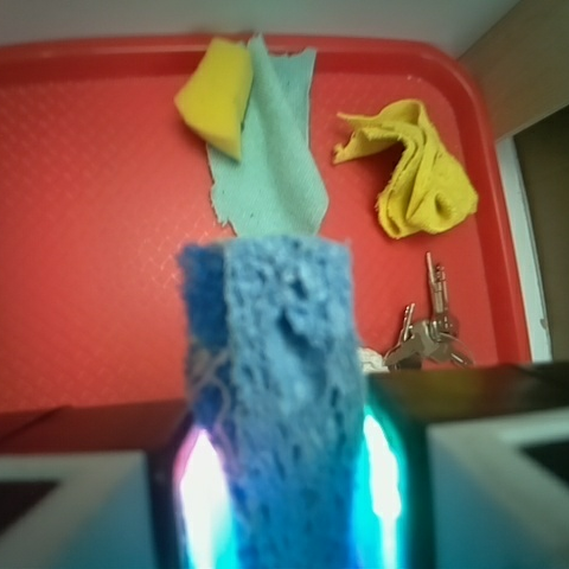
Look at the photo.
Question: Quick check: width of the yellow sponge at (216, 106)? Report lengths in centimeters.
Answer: roughly 3.9 cm

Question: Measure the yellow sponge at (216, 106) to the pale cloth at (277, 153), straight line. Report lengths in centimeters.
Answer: 4.4 cm

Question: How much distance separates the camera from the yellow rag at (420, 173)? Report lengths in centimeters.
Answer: I'd say 23.7 cm.

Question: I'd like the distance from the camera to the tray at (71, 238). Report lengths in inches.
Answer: Roughly 8.6 in from the viewpoint.

